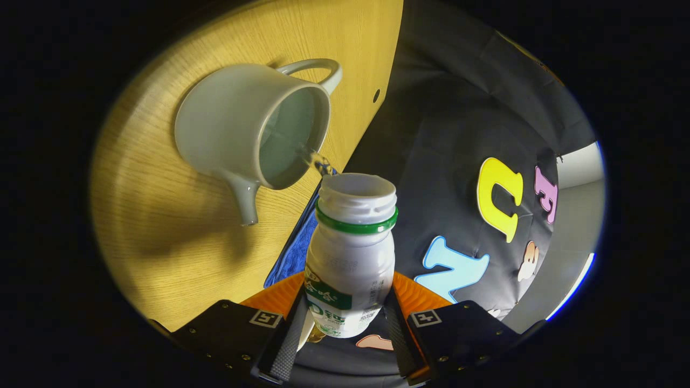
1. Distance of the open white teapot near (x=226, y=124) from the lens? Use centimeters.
5.3 cm.
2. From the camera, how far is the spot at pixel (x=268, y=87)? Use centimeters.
5.3 cm.
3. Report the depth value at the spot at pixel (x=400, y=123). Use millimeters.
610 mm.
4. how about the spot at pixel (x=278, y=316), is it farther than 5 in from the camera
Nope.
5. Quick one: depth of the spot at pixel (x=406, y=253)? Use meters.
0.480 m.
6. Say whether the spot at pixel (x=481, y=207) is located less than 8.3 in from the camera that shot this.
Nope.
